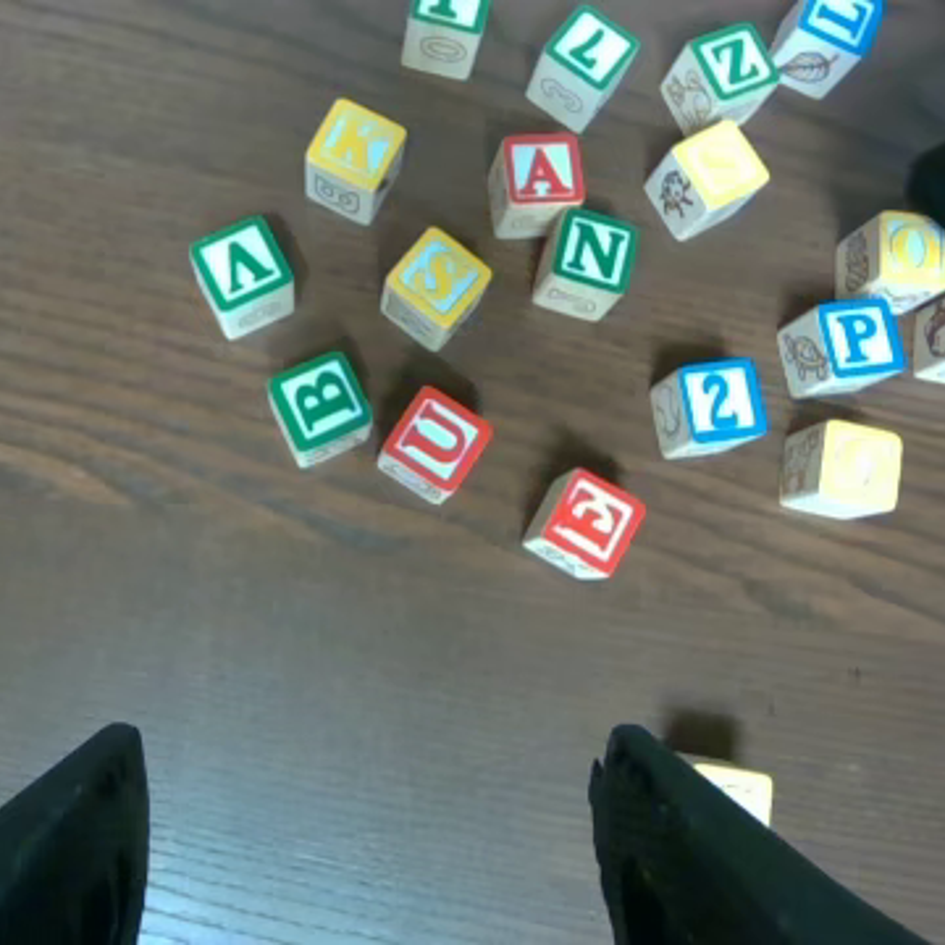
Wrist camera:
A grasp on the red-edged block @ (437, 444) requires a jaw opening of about 30 mm.
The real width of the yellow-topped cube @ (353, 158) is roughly 33 mm.
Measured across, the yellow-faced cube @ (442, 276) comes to 33 mm.
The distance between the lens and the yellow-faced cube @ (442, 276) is 317 mm.
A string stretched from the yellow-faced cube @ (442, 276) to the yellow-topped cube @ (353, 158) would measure 57 mm.
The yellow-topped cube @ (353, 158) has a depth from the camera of 323 mm.
